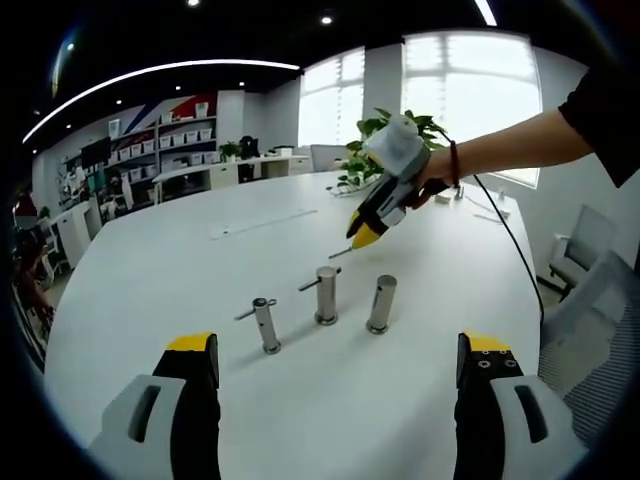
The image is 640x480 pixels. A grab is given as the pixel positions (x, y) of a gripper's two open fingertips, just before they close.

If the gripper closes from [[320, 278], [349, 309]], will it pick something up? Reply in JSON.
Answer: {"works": true}

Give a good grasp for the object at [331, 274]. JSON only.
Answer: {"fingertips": [[289, 320], [344, 279]]}

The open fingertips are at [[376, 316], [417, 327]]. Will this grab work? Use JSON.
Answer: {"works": false, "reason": "finger_hits_object"}

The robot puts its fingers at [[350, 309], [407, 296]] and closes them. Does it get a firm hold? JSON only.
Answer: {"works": true}

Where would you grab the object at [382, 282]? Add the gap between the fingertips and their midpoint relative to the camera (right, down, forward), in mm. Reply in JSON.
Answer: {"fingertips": [[362, 300], [401, 308]], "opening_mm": 41, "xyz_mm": [50, 62, 205]}

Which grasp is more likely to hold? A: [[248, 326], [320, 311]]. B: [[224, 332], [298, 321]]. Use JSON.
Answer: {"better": "B", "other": "blocked"}

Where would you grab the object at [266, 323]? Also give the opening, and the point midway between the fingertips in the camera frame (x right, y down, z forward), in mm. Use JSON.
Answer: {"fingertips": [[230, 341], [291, 316]], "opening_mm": 63, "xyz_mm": [-64, 76, 172]}

